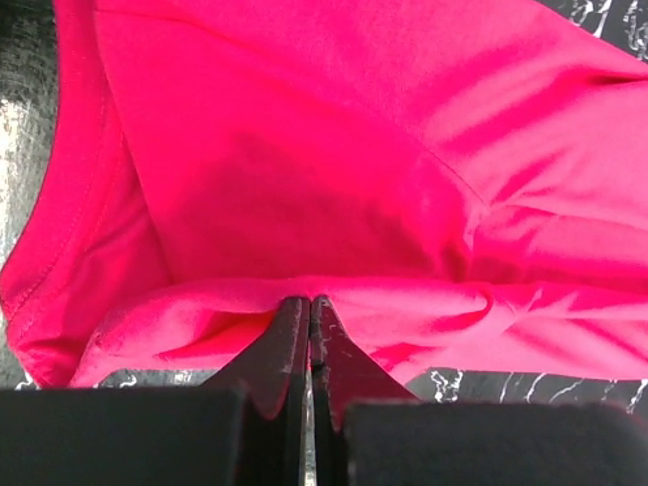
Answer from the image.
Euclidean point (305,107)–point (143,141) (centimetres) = 7.3
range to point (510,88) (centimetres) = 26.2
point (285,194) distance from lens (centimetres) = 24.6
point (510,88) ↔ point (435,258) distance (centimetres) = 9.7
